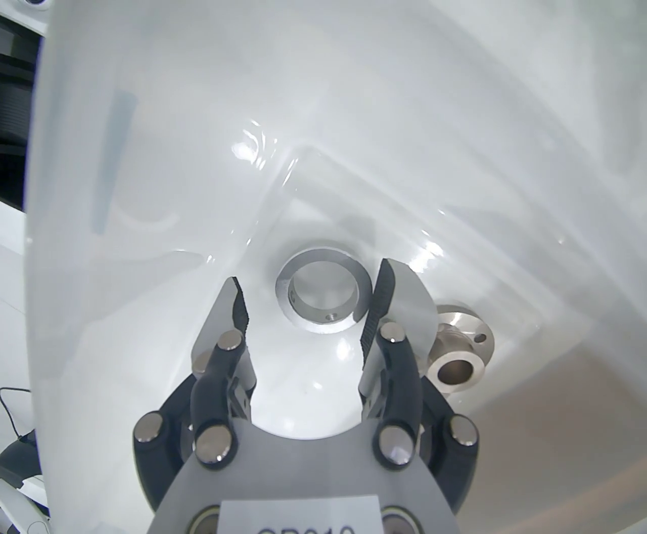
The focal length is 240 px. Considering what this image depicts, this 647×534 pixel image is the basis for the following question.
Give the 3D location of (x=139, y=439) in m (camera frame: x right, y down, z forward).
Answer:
(-0.049, 0.048, 0.063)

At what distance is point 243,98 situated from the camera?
11.2 centimetres

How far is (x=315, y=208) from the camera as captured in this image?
0.426 ft

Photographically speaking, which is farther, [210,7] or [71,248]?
[71,248]

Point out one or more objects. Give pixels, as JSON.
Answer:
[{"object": "clear bin", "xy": [150, 167]}, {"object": "metal ring", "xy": [319, 321]}]

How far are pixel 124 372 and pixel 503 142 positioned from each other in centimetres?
30.7

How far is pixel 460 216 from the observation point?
12.4 centimetres

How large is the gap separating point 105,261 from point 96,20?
0.434 feet

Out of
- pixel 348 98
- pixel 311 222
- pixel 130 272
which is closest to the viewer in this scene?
pixel 348 98

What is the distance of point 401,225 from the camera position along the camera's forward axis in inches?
5.10

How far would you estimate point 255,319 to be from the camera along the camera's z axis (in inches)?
6.46

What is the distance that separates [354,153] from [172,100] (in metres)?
0.094

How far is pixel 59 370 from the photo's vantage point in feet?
0.679

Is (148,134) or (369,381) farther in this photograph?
(148,134)

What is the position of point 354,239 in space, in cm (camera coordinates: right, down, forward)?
(2.0, -1.3, 13.5)

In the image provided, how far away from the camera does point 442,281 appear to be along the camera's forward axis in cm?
14.0

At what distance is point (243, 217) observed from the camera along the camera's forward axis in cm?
13.5

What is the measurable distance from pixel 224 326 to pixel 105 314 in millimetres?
148
